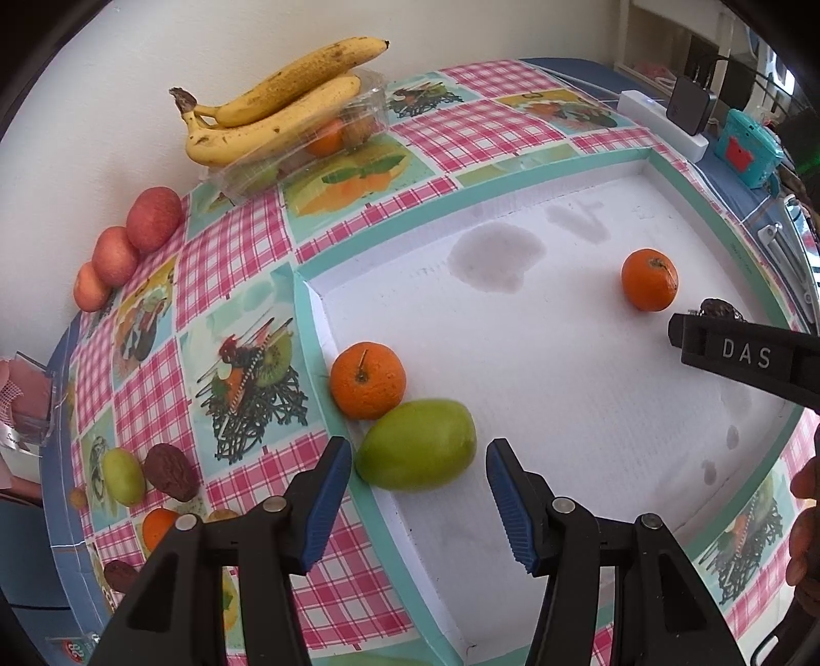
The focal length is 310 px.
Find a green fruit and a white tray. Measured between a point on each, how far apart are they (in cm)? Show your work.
Green fruit: pixel (423, 442), depth ≈ 11.5 cm
White tray: pixel (556, 366), depth ≈ 14.9 cm
Gap in the image plane ≈ 7.4 cm
Depth gap = 14.9 - 11.5 = 3.4 cm
Total distance = √(gap in the image plane² + depth gap²) = √(7.4² + 3.4²) = 8.1 cm
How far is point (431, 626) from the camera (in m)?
0.101
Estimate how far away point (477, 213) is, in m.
0.178
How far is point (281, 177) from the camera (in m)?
0.237
